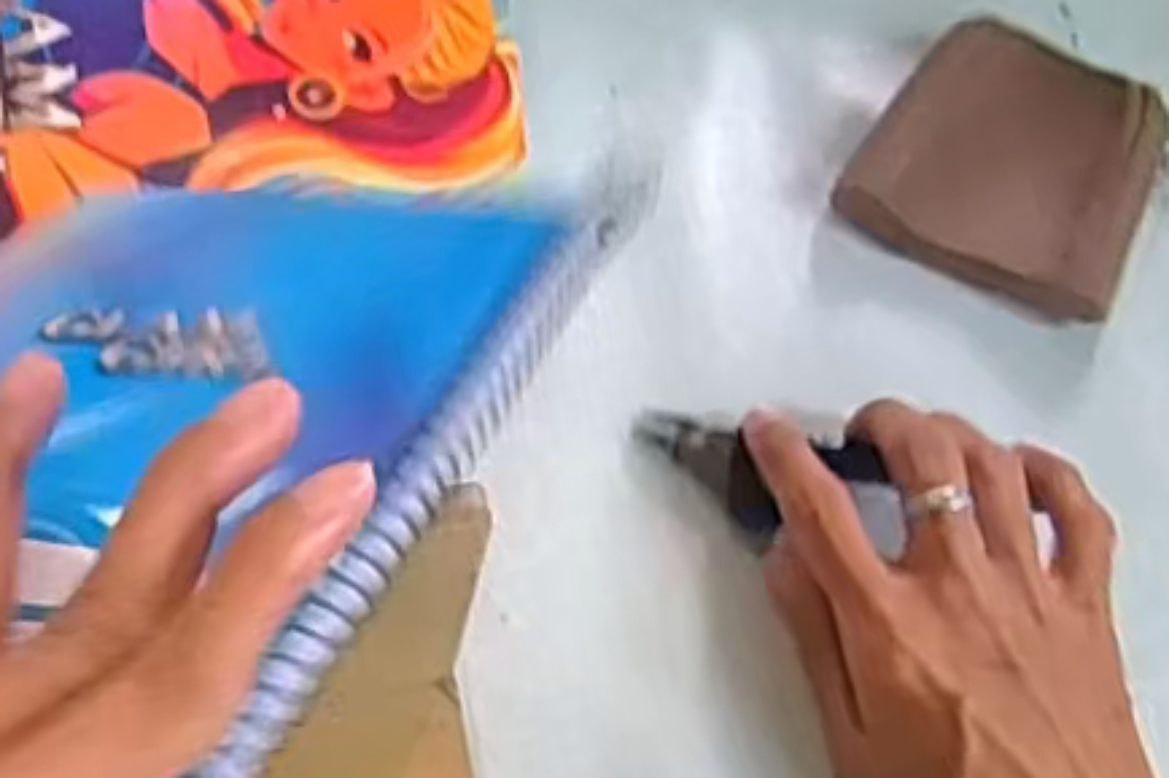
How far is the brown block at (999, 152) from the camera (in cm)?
49.4
